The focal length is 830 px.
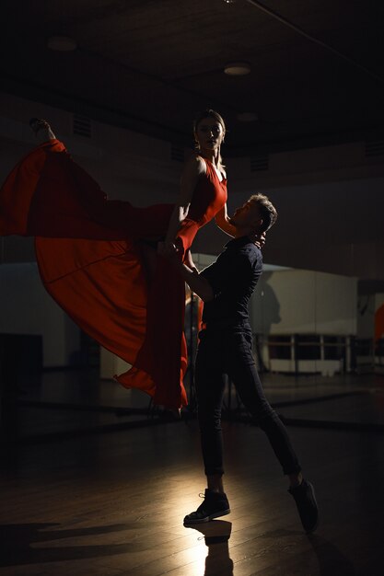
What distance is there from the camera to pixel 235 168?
9617mm

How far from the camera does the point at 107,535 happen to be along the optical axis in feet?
11.8

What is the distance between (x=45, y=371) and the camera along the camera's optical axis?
8.41 m

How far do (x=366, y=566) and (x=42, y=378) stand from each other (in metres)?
5.86

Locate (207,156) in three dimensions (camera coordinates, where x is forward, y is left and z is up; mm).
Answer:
(3789, -72, 601)

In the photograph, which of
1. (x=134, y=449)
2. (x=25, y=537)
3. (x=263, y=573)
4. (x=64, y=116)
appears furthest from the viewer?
(x=64, y=116)

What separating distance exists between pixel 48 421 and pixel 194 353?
160 cm

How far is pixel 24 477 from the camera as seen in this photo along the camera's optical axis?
4.99 metres

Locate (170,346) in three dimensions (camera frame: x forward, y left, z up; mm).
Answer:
(3879, 99, -274)

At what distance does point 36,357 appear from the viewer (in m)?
8.37

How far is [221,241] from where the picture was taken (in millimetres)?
8031

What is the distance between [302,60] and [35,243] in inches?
133

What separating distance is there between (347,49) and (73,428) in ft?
12.4

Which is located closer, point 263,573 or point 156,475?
point 263,573

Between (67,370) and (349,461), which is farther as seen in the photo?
(67,370)

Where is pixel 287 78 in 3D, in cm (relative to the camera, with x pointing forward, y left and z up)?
(712, -82, 180)

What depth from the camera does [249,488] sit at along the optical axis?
15.2 feet

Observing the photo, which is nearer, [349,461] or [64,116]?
[349,461]

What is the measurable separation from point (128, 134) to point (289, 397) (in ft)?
10.6

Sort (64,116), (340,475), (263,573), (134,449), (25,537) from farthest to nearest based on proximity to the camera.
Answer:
(64,116)
(134,449)
(340,475)
(25,537)
(263,573)

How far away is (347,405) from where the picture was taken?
869 centimetres

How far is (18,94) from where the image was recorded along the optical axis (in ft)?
24.5

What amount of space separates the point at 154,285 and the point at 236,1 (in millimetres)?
2529
